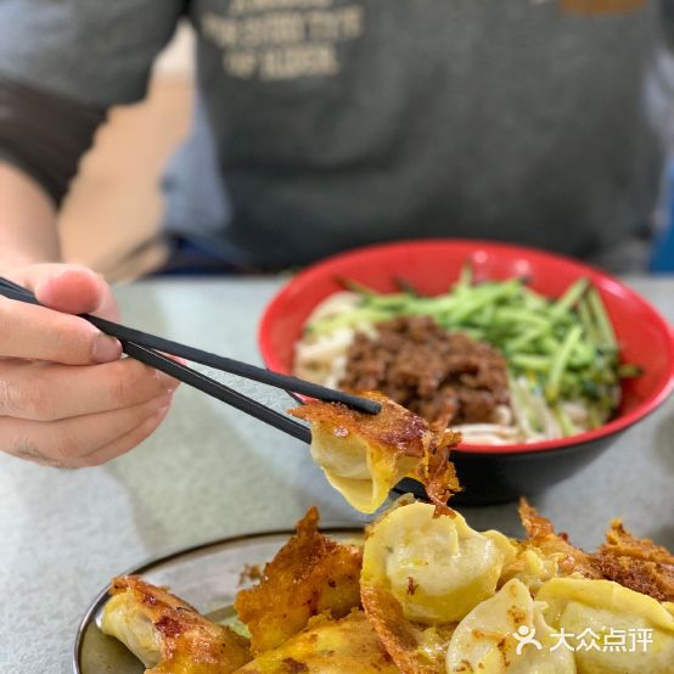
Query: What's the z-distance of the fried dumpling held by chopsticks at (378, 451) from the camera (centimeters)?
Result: 45.6 cm
